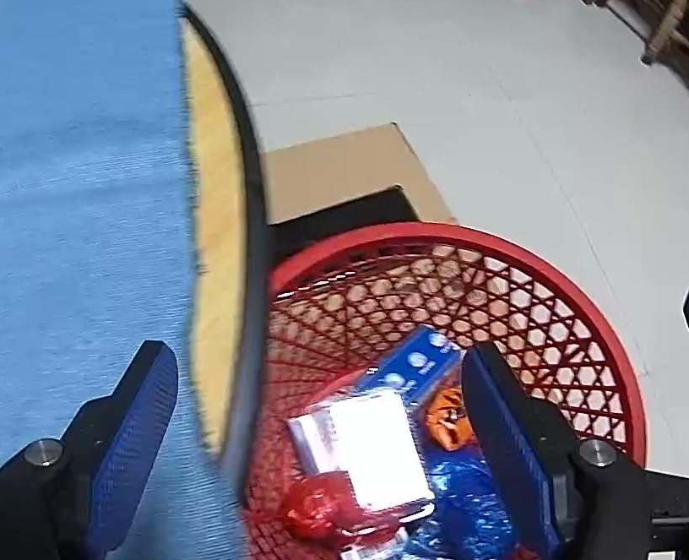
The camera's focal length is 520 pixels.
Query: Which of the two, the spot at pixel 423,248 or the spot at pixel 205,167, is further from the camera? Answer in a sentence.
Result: The spot at pixel 423,248 is the farther one.
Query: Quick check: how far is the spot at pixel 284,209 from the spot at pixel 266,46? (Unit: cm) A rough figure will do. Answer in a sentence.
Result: I get 100 cm.
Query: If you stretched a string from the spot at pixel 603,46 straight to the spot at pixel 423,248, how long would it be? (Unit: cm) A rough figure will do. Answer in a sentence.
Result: I get 152 cm.
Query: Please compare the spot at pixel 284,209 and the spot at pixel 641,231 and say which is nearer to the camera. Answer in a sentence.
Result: It looks like the spot at pixel 284,209 is nearer.
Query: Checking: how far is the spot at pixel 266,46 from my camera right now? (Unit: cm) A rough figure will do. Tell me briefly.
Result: Looks like 127 cm.
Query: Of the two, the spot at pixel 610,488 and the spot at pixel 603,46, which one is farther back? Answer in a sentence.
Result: The spot at pixel 603,46 is farther.
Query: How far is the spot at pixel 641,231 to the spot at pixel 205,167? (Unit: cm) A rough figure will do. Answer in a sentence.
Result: My estimate is 108 cm.
